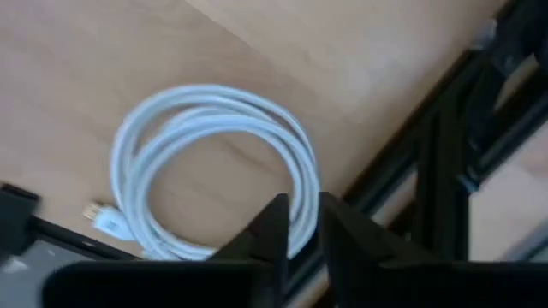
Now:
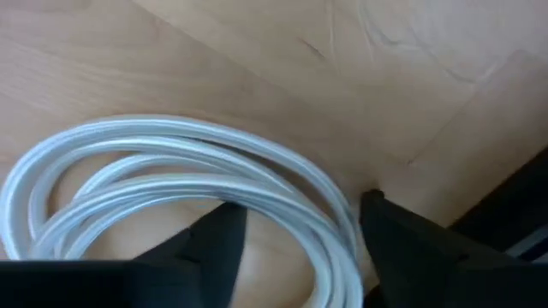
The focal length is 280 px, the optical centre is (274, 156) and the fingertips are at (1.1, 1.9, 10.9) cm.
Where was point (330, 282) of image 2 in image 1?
[302, 193]
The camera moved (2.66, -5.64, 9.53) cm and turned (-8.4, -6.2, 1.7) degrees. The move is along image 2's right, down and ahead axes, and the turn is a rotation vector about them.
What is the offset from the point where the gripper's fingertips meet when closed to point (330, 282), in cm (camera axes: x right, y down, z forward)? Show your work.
Same point in image 1: (302, 193)
Lens distortion: small
Corrected for the turn = (302, 193) rotated by (8.4, 6.2, -1.7) degrees = (333, 151)
Parallax in y = 151 − 282 = -131 px
Pixels from centre = 151 − 156 = -5 px
Depth = (focal length × move down − pixels from centre × move ahead) ÷ parallax = (280 × (-5.64) − (-5) × 9.53) ÷ (-131) = (-1579.2 − (-47.65)) ÷ (-131) = -1531.55 ÷ (-131) = 11.7 cm
Right of the camera = (x − centre x) × depth ÷ focal length = (330 − 274) × 11.7 ÷ 280 = 2.3 cm
Down from the camera = (y − centre y) × depth ÷ focal length = (282 − 156) × 11.7 ÷ 280 = 5.3 cm
From the fingertips = (right, down, depth) − fingertips = (2.3, 5.3, 11.7) − (1.1, 1.9, 10.9) = (1.2, 3.4, 0.8) cm
Between the fingers? no
